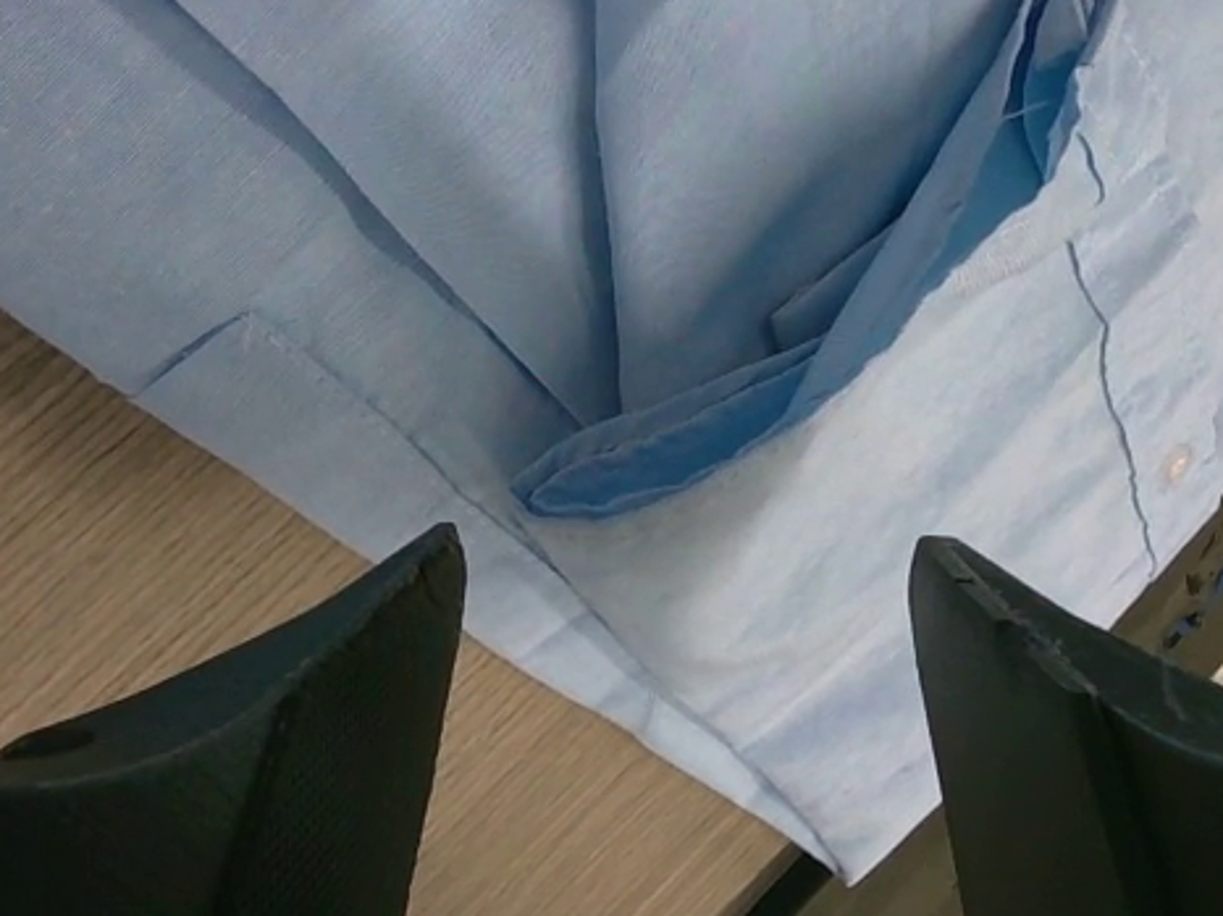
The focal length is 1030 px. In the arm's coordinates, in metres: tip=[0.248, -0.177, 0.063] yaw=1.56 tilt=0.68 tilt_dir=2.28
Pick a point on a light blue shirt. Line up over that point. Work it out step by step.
Light blue shirt: pixel (744, 103)
Going straight down, the gripper lands at: (599, 462)
Offset right in the picture ≈ 0.027 m
Offset up in the picture ≈ 0.055 m
Picture right, in the arm's axes = (cos(yaw), sin(yaw)) = (cos(1.56), sin(1.56)) = (0.011, 1.000)
Picture up, in the arm's axes = (-sin(yaw), cos(yaw)) = (-1.000, 0.011)
Move = offset right × picture right + offset up × picture up = 0.027 × (0.011, 1.000) + 0.055 × (-1.000, 0.011) = (-0.055, 0.028) m
Target = tip + move = (0.248, -0.177) + (-0.055, 0.028) = (0.193, -0.149) m
Length of the move = √((-0.055)² + 0.028²) = 0.062 m
Lined up to begin with (within 0.02 m)? 0.062 ≥ 0.02, so no
